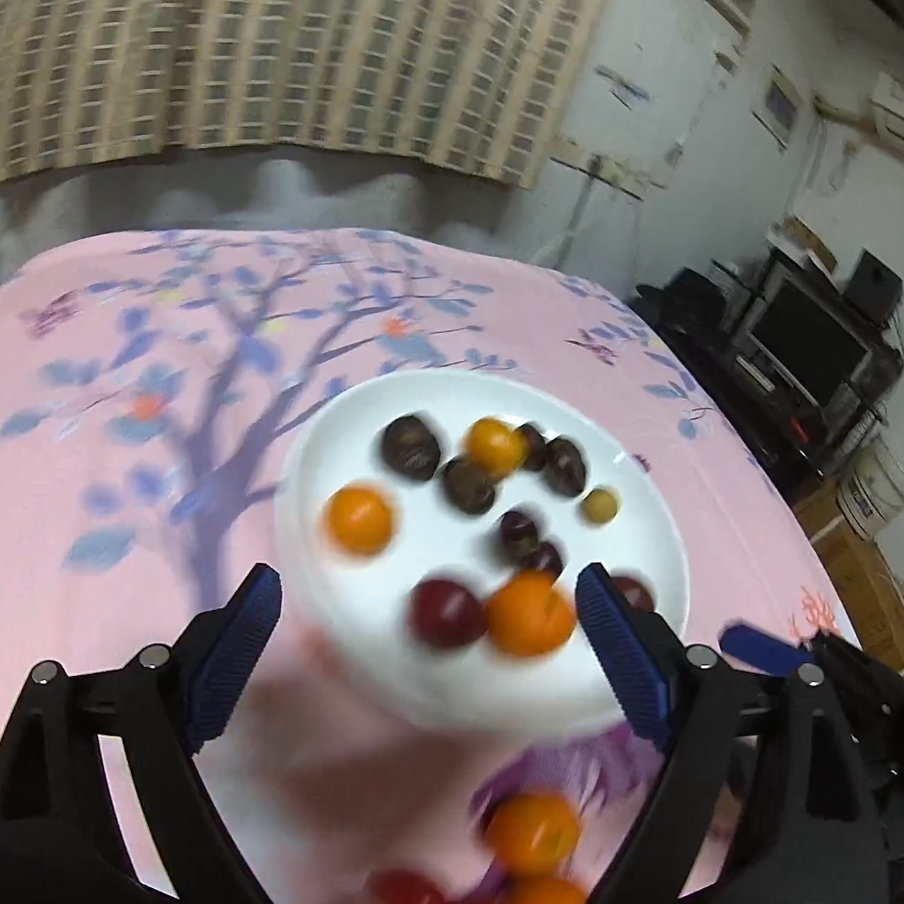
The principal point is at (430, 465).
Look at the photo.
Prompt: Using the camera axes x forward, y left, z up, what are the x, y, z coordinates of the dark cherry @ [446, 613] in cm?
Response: (17.7, -0.8, -6.7)

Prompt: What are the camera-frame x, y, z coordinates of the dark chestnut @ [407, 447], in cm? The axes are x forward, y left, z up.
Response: (25.7, 1.2, 0.6)

